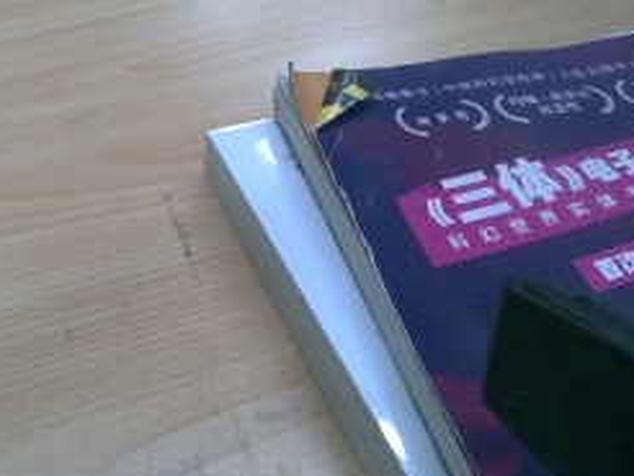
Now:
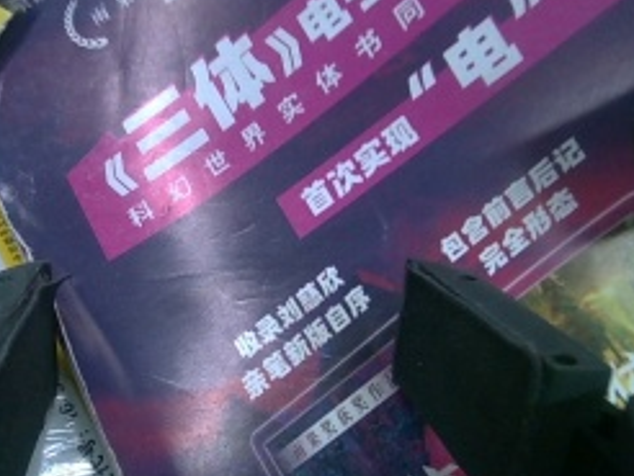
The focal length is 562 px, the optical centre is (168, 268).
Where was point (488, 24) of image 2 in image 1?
out of view
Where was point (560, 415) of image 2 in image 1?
on the gripper
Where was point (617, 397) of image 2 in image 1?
out of view
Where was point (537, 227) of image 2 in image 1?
out of view
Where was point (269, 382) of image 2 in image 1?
out of view
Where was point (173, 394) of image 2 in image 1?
hidden
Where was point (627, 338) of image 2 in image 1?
out of view
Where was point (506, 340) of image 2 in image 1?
on the gripper
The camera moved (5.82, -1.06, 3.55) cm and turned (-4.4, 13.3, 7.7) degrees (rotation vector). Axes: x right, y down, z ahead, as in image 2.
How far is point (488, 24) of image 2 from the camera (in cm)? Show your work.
Same point in image 1: out of view, so can't triangulate
Depth by eye ~ 9.6 cm
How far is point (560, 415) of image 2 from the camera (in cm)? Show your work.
Same point in image 1: it moves with the camera, so can't triangulate
Depth by eye ~ 6.3 cm
